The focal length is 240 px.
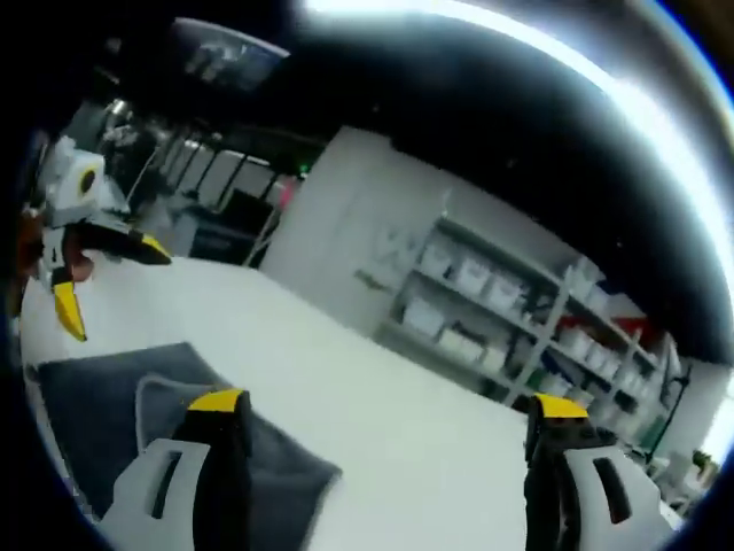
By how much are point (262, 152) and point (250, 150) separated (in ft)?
0.88

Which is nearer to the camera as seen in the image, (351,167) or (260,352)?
(260,352)

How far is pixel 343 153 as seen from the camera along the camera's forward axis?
265.4 centimetres

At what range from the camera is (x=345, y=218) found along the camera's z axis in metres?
2.70

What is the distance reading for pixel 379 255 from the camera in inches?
108.46

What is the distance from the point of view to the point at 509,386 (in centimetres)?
193.7

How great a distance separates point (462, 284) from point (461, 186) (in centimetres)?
139.4

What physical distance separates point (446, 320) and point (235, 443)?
2735mm

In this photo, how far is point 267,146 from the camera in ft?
11.20

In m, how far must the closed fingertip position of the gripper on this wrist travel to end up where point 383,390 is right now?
0.57

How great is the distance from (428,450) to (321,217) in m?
2.64

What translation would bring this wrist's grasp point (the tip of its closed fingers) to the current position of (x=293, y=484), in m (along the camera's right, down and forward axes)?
(-0.119, 0.188, 0.083)

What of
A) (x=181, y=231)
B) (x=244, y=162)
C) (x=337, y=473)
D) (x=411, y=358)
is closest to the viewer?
(x=337, y=473)

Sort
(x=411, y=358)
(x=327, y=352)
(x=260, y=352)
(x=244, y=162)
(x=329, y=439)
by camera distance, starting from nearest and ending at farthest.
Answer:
(x=329, y=439)
(x=260, y=352)
(x=327, y=352)
(x=411, y=358)
(x=244, y=162)

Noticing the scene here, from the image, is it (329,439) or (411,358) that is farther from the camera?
(411,358)

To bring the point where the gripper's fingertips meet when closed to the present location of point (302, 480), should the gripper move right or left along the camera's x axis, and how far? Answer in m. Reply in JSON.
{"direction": "left", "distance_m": 0.111}

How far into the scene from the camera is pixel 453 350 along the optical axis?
2.29m

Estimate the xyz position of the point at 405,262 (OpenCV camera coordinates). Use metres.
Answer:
(0.280, -0.273, 2.728)

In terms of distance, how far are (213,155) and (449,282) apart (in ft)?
15.91

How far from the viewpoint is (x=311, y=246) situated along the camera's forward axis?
2.69m

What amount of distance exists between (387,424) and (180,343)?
0.46 meters

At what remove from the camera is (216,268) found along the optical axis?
2.751ft

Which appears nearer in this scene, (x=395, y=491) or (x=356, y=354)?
(x=395, y=491)

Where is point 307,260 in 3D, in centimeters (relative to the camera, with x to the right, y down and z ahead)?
(-83.4, -30.5, 270.4)

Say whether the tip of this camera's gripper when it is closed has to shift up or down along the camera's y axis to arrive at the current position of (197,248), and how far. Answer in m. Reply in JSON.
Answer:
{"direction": "up", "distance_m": 0.420}

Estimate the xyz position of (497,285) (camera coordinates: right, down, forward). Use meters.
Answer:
(1.029, -0.012, 1.981)

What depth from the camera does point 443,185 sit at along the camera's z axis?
2704 mm
